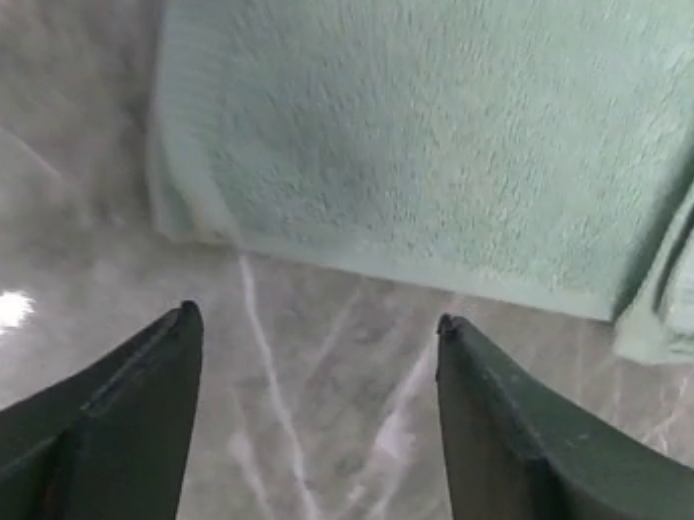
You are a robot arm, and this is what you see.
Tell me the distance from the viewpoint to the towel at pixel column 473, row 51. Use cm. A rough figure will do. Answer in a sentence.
The distance between the lens and the towel at pixel column 473, row 51 is 19 cm.

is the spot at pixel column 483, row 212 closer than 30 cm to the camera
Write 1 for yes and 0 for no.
1

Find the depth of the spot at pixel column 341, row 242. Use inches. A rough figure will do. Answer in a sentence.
From the viewpoint of this photo, the spot at pixel column 341, row 242 is 8 in away.

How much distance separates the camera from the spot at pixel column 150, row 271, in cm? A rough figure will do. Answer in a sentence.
The spot at pixel column 150, row 271 is at a depth of 18 cm.

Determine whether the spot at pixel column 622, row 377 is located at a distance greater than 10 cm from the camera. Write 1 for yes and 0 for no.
1

